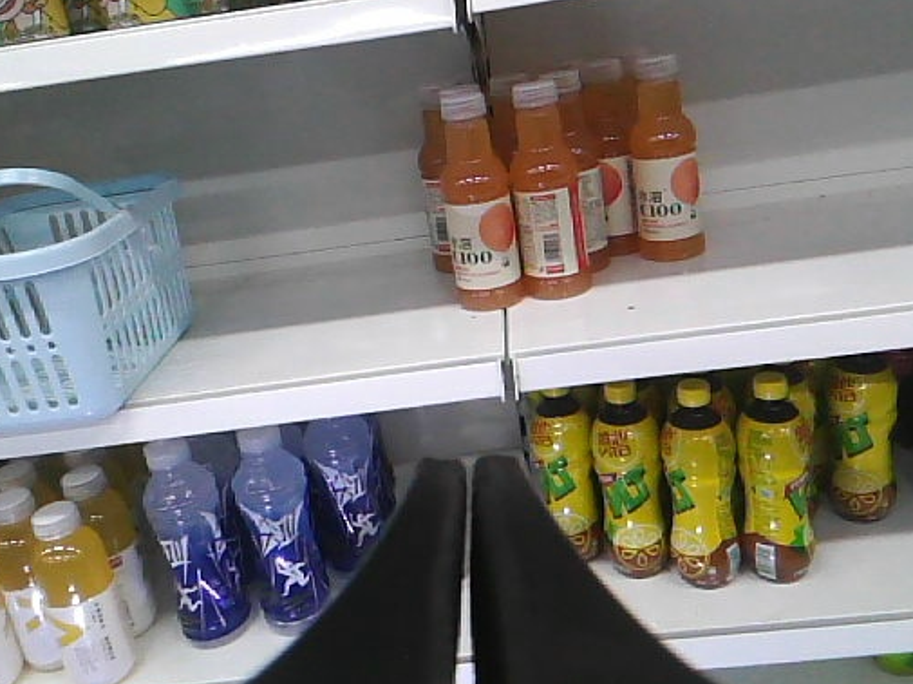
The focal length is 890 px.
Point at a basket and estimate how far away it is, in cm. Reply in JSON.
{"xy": [35, 308], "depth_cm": 68.7}
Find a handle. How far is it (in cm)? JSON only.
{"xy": [46, 181], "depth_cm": 67.2}
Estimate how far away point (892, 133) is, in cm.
99.4
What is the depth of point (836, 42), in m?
0.969
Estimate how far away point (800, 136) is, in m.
1.001
